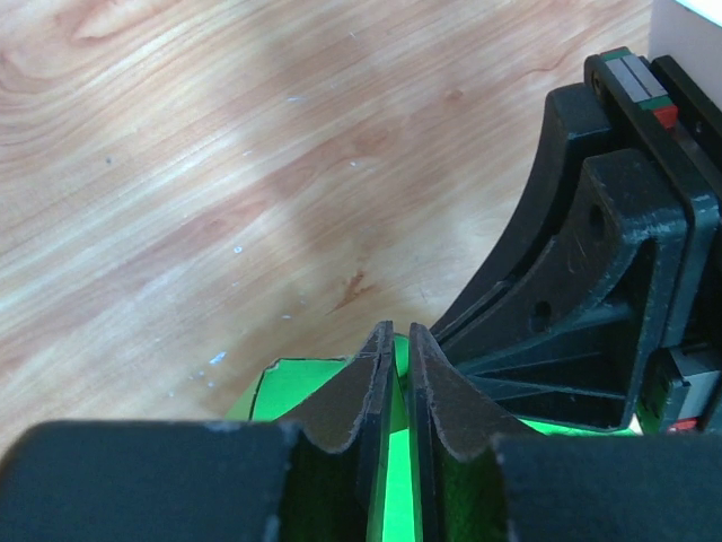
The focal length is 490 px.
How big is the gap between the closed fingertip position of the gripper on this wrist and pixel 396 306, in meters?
0.111

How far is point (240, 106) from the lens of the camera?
0.225m

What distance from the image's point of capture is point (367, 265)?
251mm

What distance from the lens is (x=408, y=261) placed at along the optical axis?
257 millimetres

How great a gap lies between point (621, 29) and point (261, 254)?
234mm

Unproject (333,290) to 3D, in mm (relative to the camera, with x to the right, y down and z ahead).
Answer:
(-13, 10, 250)

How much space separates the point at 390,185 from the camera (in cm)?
24.7

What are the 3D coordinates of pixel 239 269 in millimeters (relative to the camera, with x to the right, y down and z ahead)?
(-57, -1, 237)

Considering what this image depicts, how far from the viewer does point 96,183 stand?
0.218 m

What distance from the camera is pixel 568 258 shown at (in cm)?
11.0

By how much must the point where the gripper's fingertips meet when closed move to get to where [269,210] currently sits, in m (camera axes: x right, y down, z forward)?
(-0.055, -0.047, 0.087)

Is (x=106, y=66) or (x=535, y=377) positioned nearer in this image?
(x=535, y=377)

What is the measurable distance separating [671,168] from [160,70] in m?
0.203

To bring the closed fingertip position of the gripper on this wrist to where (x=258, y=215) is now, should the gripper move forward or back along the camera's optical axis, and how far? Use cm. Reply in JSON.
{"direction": "forward", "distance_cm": 8.6}

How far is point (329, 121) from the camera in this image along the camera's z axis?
235 millimetres

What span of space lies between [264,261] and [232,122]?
65mm

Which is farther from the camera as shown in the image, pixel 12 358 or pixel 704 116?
pixel 12 358

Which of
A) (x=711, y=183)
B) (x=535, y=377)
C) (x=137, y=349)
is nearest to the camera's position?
(x=711, y=183)

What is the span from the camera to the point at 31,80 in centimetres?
20.6

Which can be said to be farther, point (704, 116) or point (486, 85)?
point (486, 85)

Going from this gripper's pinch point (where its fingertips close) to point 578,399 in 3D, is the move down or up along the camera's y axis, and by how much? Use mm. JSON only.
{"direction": "down", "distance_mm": 25}

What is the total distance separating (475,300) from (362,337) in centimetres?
11.8

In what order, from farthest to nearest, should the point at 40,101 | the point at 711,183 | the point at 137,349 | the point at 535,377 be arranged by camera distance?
the point at 137,349 > the point at 40,101 > the point at 535,377 > the point at 711,183

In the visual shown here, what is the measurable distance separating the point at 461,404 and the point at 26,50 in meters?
0.221

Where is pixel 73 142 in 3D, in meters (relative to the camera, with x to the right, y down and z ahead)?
(-0.119, -0.053, 0.213)

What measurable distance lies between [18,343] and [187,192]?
0.316ft

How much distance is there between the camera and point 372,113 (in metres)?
0.239
